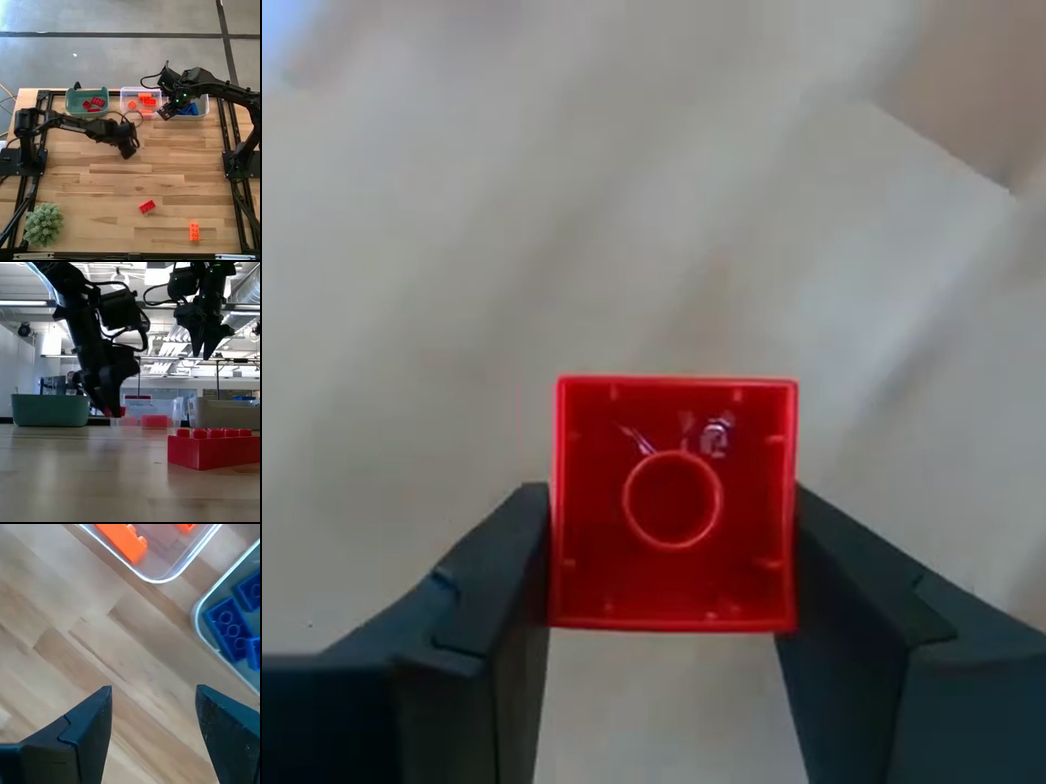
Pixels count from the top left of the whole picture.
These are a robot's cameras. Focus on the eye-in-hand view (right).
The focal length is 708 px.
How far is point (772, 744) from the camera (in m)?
0.14
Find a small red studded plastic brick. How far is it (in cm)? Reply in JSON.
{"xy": [672, 506], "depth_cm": 9.0}
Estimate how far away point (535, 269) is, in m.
0.15
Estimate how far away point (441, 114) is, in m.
0.15
